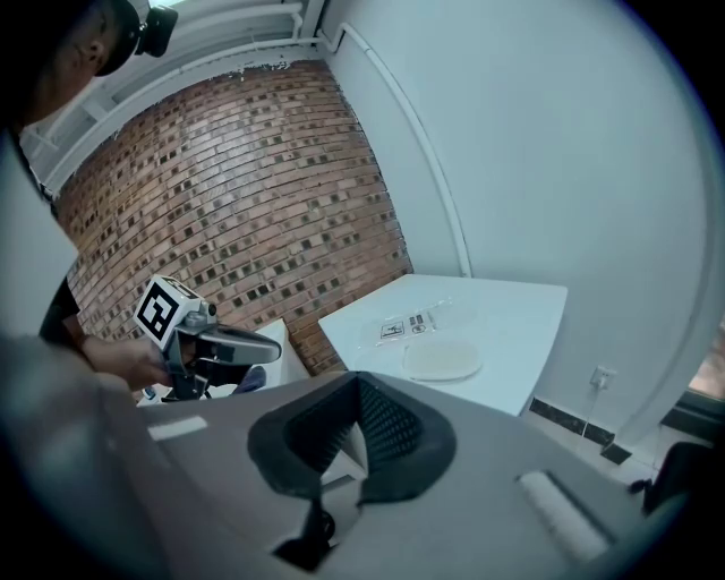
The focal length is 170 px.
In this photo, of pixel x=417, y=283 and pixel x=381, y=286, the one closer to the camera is pixel x=417, y=283.
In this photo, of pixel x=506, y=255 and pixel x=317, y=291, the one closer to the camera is pixel x=506, y=255.
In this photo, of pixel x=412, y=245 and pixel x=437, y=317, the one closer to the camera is pixel x=437, y=317.
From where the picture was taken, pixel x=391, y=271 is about 105.6 centimeters away.
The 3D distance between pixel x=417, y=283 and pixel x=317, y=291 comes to 52.1 centimeters.
